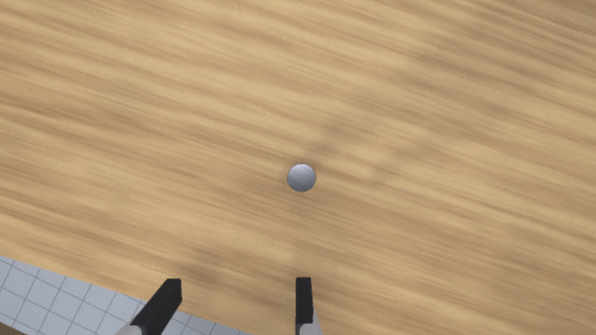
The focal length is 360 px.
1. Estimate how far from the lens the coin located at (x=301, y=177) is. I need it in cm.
23.9 cm.
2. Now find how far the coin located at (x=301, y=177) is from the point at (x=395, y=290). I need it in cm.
10.2 cm.
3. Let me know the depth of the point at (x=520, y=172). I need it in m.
0.242 m.
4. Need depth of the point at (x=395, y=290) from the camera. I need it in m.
0.251 m.
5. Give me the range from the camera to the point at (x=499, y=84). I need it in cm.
23.5 cm.
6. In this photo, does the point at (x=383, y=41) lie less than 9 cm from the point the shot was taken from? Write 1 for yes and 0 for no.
0
